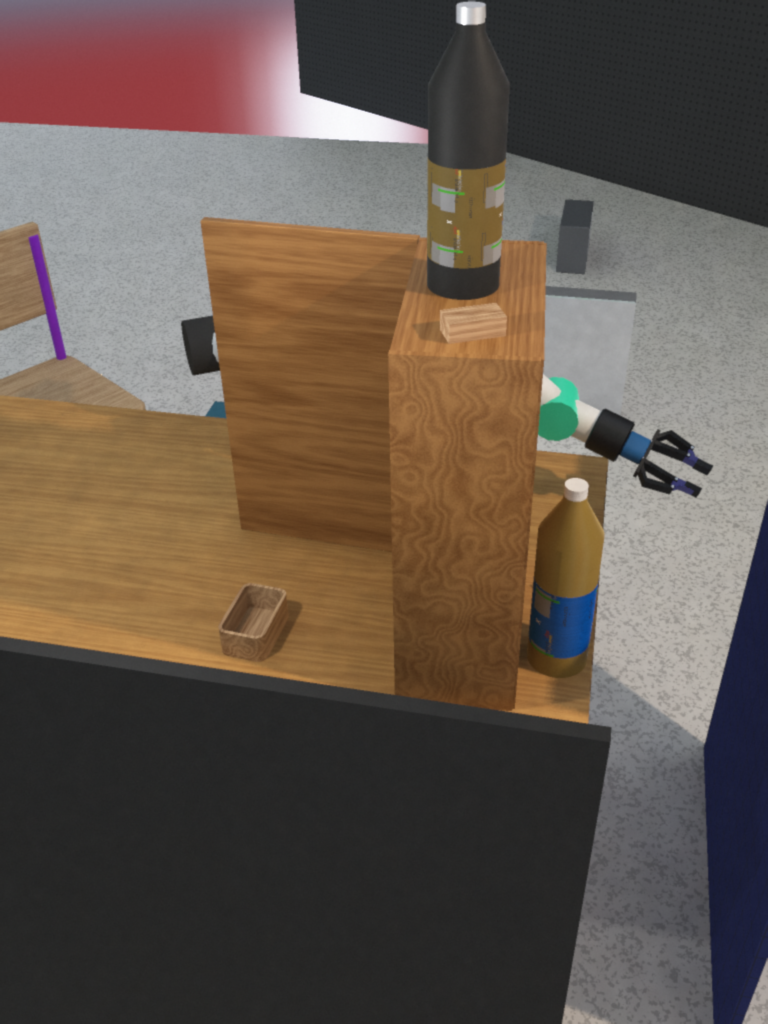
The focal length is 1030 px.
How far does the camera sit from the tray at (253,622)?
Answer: 1.58 meters
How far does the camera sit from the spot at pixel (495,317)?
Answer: 1.13 meters
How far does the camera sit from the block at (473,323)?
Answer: 1.13 meters
